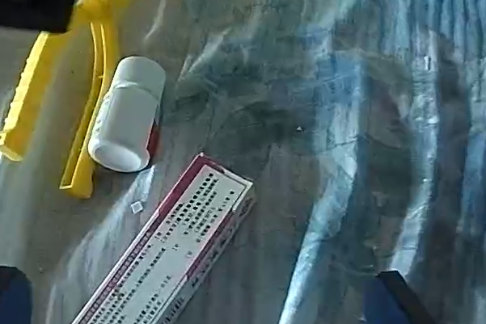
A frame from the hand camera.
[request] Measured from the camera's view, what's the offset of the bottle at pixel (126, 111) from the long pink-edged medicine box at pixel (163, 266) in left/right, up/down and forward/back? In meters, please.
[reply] left 0.018 meters, up 0.062 meters, forward 0.031 meters
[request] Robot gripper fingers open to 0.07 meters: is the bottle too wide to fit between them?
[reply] no
